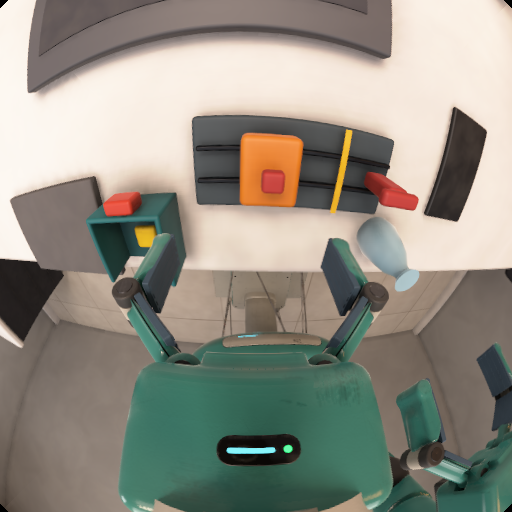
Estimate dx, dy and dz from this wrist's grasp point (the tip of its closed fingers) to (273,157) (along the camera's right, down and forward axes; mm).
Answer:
(16, -71, 14)

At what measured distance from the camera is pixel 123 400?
129.8cm

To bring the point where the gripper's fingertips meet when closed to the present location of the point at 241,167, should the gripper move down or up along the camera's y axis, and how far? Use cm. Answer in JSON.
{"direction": "up", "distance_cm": 6.5}

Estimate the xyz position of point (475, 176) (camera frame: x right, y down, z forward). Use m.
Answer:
(0.325, -0.118, 0.181)

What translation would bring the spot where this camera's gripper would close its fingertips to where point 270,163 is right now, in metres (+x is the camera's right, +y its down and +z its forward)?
(0.014, -0.067, 0.017)

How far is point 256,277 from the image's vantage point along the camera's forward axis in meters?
1.042

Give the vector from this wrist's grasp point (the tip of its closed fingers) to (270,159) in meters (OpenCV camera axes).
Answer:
(0.014, -0.069, 0.015)

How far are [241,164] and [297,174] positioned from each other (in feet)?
0.146

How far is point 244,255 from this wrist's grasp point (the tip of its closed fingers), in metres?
0.138

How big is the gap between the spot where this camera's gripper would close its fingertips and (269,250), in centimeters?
13.5

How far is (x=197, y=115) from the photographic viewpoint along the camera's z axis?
0.168m

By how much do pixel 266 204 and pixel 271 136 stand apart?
5.6 cm

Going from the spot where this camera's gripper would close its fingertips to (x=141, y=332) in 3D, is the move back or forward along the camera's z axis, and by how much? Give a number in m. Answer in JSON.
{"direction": "back", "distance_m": 0.057}

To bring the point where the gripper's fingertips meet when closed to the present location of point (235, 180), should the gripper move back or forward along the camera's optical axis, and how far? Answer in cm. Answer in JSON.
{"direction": "forward", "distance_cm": 5.0}

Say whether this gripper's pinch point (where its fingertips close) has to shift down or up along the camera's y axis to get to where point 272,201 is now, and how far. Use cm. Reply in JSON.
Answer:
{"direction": "up", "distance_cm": 4.1}

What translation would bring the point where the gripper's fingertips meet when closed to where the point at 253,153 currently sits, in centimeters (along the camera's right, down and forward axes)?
(0.1, -7.3, 1.1)

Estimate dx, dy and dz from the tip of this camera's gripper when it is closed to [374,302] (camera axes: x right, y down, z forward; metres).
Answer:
(0.059, 0.026, -0.047)

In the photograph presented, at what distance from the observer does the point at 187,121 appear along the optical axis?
17.1 cm

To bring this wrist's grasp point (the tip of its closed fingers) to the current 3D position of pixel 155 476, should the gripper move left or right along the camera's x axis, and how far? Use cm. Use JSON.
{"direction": "left", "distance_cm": 2.0}

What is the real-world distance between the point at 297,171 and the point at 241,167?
0.044 m
